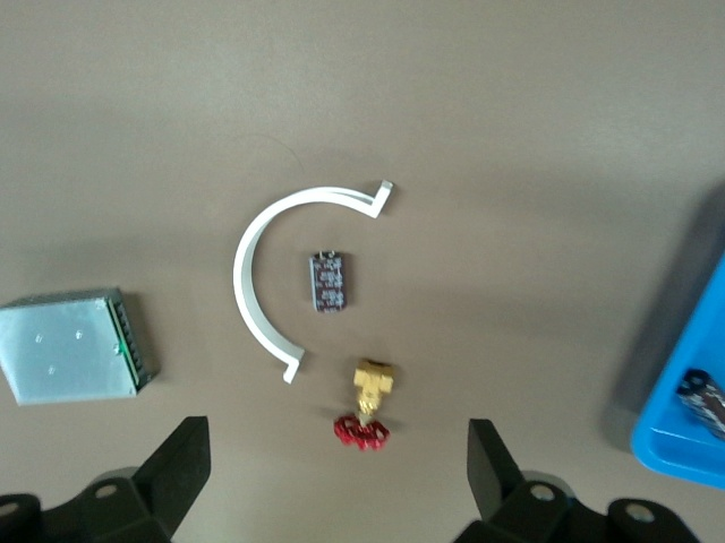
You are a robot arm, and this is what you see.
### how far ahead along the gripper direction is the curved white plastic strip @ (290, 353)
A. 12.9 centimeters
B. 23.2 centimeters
B.

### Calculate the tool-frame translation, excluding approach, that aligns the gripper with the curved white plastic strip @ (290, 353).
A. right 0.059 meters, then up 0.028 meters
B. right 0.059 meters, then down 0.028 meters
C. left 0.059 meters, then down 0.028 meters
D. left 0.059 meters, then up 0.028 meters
C.

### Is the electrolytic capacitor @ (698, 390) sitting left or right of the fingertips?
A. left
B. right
B.

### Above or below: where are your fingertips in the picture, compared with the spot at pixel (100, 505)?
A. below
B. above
B.

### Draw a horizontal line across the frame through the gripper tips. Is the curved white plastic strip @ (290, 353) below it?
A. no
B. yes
A.

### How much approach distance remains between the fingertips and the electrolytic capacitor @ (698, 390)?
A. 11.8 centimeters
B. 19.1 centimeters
B.

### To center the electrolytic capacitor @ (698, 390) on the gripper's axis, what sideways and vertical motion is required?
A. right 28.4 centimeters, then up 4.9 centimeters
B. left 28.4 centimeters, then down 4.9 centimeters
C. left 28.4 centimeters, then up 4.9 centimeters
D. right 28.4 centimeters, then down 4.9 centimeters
D.

